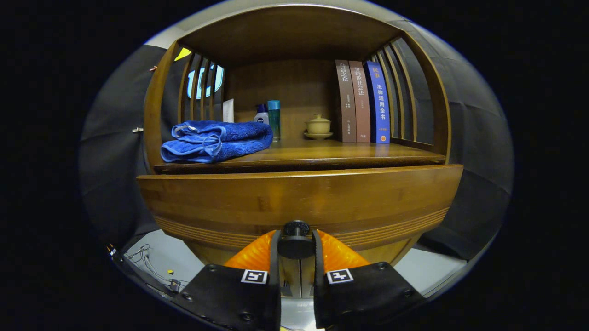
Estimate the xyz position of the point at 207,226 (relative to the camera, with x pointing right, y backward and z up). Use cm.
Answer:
(-10.9, -14.6, -7.6)

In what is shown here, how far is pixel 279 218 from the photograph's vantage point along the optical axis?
140 millimetres

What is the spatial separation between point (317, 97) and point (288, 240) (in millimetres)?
498

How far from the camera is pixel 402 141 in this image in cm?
30.2

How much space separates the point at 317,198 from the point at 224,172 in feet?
0.407

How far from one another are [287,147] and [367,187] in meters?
0.188

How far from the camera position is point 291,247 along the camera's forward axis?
111 mm

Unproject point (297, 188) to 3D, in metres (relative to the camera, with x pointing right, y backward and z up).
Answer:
(0.000, -0.132, -0.017)

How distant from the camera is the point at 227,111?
40.5 cm

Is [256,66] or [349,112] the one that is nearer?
[349,112]

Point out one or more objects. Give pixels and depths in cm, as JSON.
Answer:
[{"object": "drawer knob", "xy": [296, 239], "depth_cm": 11.0}]

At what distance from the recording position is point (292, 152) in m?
0.224

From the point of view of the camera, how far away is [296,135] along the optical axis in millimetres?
503

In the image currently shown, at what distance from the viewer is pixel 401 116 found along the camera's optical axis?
28.8 cm

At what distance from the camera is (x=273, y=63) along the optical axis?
407 millimetres

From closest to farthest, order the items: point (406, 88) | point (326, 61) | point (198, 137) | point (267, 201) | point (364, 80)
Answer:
point (267, 201), point (198, 137), point (406, 88), point (364, 80), point (326, 61)

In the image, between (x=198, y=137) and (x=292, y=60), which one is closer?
(x=198, y=137)

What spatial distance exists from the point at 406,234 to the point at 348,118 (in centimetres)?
30.7
